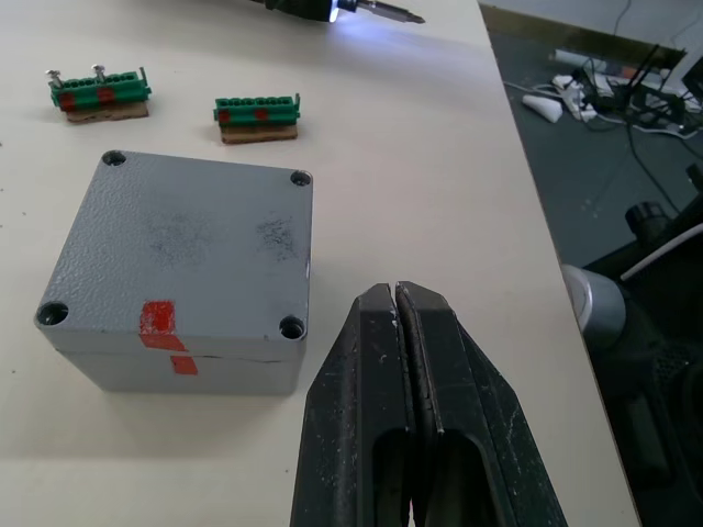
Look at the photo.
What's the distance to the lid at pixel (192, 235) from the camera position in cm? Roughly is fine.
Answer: 13
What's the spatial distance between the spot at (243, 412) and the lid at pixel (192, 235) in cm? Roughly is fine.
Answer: 6
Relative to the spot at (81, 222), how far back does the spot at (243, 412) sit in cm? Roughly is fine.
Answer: 2
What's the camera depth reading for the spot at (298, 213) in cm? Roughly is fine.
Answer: 14
